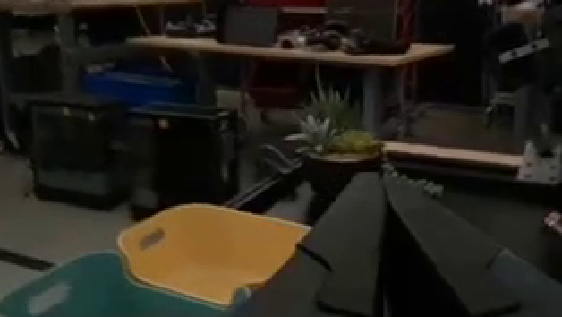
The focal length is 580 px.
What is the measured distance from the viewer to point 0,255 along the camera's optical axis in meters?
2.503

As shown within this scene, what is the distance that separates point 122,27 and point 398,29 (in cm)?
179.7

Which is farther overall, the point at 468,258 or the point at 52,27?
the point at 52,27

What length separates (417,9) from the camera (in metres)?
3.490

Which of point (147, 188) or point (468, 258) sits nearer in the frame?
point (468, 258)

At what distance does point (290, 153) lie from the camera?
2.643 ft

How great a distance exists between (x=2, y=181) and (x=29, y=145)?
0.346 m

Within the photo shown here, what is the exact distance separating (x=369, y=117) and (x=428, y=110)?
993mm

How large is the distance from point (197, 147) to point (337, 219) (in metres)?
2.611

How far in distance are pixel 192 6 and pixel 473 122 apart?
2.007m

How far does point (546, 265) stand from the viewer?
550 millimetres

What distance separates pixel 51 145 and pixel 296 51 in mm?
1357

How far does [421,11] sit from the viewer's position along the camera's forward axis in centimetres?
348.8

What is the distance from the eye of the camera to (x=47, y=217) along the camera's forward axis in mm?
2876

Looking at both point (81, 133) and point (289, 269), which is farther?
point (81, 133)

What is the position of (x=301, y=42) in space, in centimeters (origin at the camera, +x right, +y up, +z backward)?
(10.8, 59.2, -290.1)

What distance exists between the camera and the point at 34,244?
8.541 ft

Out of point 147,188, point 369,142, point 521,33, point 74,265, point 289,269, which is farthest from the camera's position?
point 147,188

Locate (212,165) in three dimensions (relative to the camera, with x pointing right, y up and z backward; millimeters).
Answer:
(-304, -26, -2672)

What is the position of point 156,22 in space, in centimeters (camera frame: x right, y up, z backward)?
(-78.5, 87.0, -368.9)

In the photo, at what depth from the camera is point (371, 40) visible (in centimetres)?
293.1

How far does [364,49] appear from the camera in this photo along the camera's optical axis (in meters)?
2.770

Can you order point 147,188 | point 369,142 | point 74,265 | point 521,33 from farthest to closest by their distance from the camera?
1. point 147,188
2. point 369,142
3. point 521,33
4. point 74,265
